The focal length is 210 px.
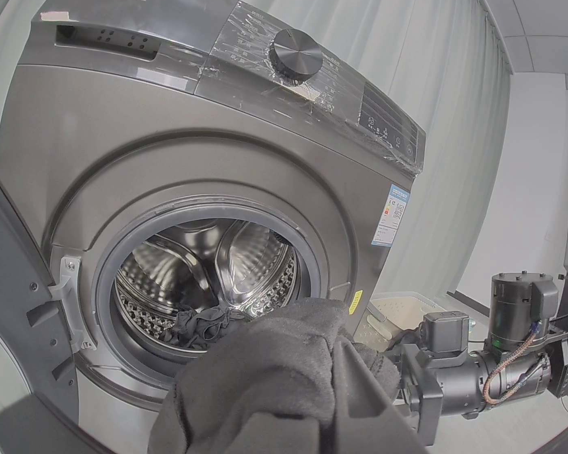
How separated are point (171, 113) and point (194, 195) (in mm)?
85

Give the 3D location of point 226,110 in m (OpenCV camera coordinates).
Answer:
(-0.060, -0.114, 0.194)

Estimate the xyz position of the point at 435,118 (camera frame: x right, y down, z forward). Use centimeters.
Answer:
(82.3, -61.8, 90.3)

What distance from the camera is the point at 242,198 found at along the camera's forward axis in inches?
9.56

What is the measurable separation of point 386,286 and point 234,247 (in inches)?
40.17

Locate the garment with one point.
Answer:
[273, 369]

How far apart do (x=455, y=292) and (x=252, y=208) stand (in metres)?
2.609

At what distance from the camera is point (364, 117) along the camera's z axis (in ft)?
0.825

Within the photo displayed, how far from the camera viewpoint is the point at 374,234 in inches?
13.45

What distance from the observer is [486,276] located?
1.561 metres

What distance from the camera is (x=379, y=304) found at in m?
0.780

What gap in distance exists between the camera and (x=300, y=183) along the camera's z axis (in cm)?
26.2

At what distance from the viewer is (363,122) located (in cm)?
25.2

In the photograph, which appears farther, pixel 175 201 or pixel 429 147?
pixel 429 147

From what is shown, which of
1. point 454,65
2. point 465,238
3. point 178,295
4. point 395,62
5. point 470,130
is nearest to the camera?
point 178,295

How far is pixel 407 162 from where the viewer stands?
308 millimetres

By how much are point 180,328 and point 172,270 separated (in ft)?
0.536

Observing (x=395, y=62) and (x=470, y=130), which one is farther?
(x=470, y=130)
